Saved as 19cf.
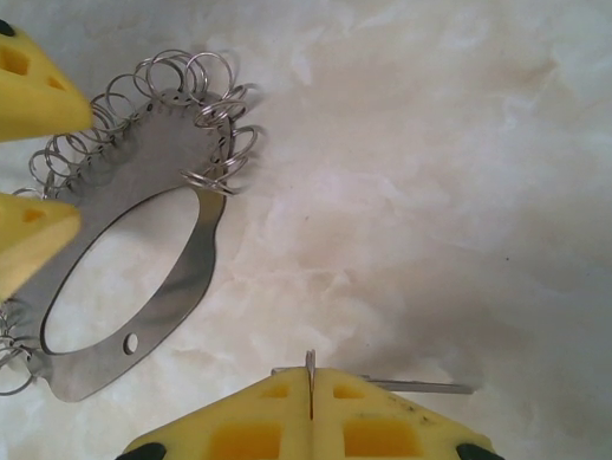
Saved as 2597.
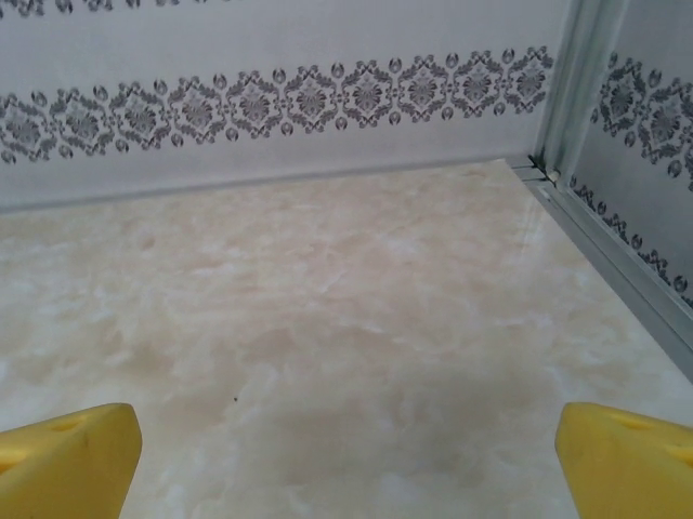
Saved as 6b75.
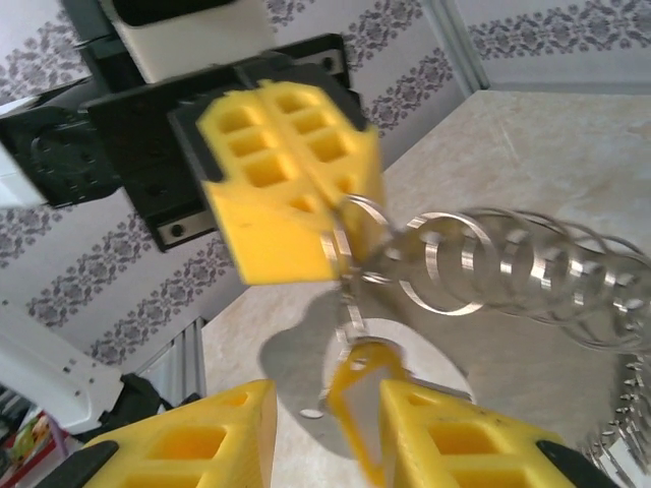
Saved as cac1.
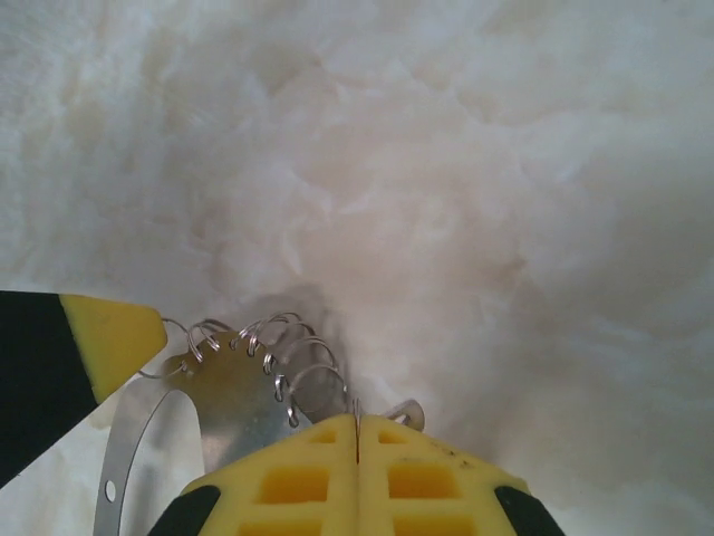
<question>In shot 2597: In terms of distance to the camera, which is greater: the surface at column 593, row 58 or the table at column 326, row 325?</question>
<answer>the surface at column 593, row 58</answer>
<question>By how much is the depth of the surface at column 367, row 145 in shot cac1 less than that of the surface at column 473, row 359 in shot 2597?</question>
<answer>10.6 cm</answer>
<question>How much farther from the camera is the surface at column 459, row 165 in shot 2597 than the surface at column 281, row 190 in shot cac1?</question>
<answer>27.6 cm</answer>
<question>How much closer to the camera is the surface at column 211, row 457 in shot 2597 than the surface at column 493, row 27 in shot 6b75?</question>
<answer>44.3 cm</answer>
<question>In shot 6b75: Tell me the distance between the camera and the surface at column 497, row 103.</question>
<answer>68.8 cm</answer>
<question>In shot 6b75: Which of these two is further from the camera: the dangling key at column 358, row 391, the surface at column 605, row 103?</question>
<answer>the surface at column 605, row 103</answer>
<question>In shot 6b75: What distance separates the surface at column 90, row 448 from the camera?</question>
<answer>6.4 cm</answer>
